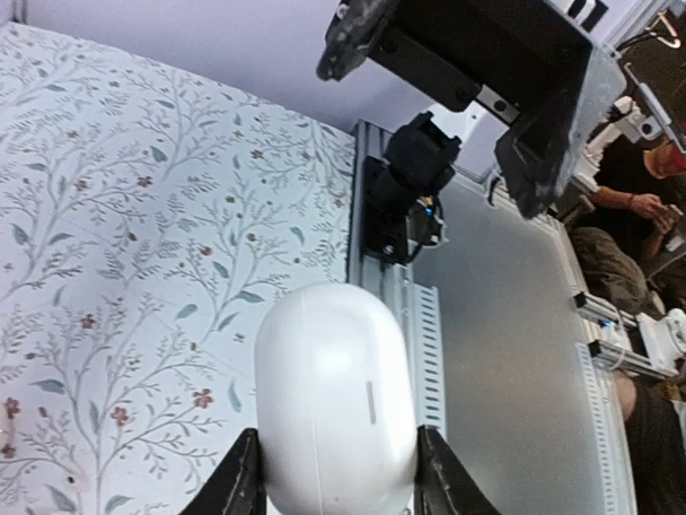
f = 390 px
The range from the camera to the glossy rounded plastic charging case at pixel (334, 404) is 8 centimetres.
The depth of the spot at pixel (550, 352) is 55 centimetres.
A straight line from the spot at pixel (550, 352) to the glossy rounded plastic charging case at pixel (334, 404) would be 59 centimetres long.
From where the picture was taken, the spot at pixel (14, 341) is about 24 centimetres away.
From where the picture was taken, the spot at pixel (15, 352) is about 23 centimetres away.
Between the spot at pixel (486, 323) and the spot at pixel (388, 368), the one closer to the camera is the spot at pixel (388, 368).
